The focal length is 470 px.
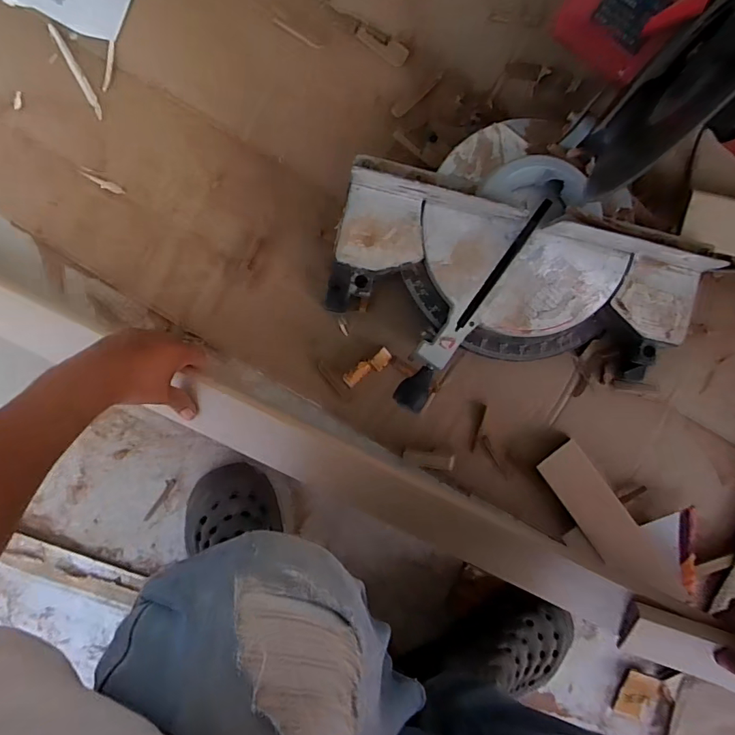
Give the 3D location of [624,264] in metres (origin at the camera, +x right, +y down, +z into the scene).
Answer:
(0.302, -0.122, 0.559)

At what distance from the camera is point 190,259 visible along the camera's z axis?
60.8 cm

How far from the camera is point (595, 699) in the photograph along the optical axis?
64.4 cm

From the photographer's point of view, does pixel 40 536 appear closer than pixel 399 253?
No

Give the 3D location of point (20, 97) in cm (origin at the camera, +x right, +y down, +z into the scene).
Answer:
(-42.4, -33.1, 58.1)

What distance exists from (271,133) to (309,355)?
28.5cm

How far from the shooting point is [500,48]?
58.4 cm

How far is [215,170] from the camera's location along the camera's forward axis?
60.3 centimetres

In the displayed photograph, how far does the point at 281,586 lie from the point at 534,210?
50.7cm

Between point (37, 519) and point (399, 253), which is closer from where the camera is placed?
point (399, 253)

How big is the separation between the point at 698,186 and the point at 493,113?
0.468 metres

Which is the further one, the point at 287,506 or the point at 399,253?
the point at 287,506

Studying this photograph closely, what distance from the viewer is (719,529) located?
616 millimetres

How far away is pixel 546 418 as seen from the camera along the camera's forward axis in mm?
629

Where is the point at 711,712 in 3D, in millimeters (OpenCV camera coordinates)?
(458, 460, 632)

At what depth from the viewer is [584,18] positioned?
0.464 metres

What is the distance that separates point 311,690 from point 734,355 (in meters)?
0.704

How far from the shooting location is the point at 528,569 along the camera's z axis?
0.519m

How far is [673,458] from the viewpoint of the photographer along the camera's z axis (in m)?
0.630

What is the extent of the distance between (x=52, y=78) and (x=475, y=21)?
1.715 ft

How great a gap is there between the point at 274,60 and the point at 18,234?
1.278 ft
